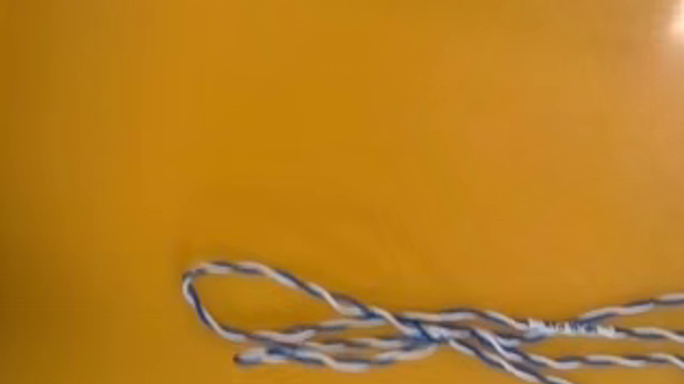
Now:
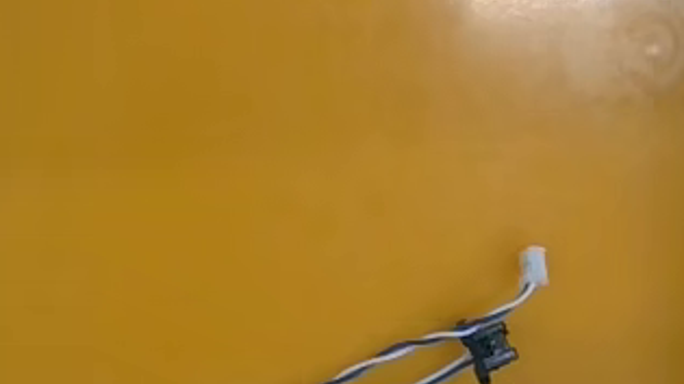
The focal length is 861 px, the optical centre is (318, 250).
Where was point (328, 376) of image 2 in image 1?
[649, 294]
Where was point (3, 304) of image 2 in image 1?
[423, 124]
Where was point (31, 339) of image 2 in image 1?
[431, 163]
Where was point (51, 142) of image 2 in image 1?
out of view
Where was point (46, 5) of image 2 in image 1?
out of view
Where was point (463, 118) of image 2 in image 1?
out of view
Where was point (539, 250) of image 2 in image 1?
out of view
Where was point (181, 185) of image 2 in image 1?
[616, 79]
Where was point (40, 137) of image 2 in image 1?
out of view
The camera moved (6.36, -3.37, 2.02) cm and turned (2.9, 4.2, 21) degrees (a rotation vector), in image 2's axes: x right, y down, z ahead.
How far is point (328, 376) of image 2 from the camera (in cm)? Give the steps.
Same point in image 1: (649, 294)
Lens distortion: small
Corrected for the turn = (649, 294) rotated by (-2.9, -4.2, -21) degrees = (582, 228)
Parallax in x = 582 - 328 = 254 px
Pixels from centre = 582 - 318 = 264 px
Depth = (focal length · move right - pixels from centre · move ahead) / parallax = (861 · 6.36 - 264 · 2.02) / 254 = (5475.96 - 533.28) / 254 = 4942.68 / 254 = 19.5 cm
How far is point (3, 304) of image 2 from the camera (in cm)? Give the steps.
Same point in image 1: (423, 124)
Lens distortion: small
Corrected for the turn = (423, 124) rotated by (-2.9, -4.2, -21) degrees = (317, 150)
Parallax in x = 317 - 3 = 314 px
Pixels from centre = 317 - 318 = -1 px
Depth = (focal length · move right - pixels from centre · move ahead) / parallax = (861 · 6.36 - (-1) · 2.02) / 314 = (5475.96 - (-2.02)) / 314 = 5477.98 / 314 = 17.4 cm
